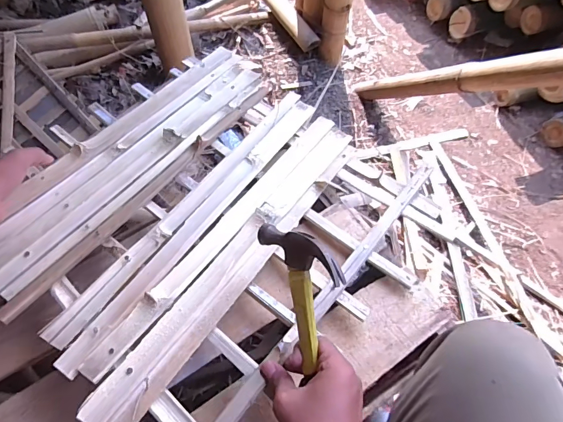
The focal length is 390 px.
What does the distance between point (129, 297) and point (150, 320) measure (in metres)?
0.04

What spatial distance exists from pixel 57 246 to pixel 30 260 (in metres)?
0.03

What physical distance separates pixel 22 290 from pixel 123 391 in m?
0.16

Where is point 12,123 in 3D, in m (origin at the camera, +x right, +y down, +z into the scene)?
(-0.533, -0.173, 0.727)

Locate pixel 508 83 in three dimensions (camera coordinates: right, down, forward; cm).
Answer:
(38.4, -22.0, 70.6)

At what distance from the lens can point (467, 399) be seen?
38.7 cm

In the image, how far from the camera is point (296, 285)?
1.344 ft

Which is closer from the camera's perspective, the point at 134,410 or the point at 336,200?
the point at 134,410

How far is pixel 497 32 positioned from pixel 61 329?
1.53 metres

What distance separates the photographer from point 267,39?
126.6 centimetres

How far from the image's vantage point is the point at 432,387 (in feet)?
1.37

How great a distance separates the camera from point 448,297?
2.980ft

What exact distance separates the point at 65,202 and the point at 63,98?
38.6 cm

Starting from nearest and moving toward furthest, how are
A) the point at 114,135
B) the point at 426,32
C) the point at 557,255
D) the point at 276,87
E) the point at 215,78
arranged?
the point at 114,135, the point at 215,78, the point at 557,255, the point at 276,87, the point at 426,32

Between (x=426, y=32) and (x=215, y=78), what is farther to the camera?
(x=426, y=32)

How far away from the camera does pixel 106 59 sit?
1.12 m

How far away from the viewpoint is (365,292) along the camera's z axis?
21.08 inches

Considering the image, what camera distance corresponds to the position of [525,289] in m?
0.93

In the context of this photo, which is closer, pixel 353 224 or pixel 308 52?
pixel 353 224

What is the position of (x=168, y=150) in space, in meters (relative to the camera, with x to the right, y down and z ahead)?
(-0.168, -0.090, 0.563)

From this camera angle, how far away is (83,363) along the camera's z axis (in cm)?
38.8

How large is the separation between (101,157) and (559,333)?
0.96m

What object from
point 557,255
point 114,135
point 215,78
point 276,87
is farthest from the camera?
point 276,87
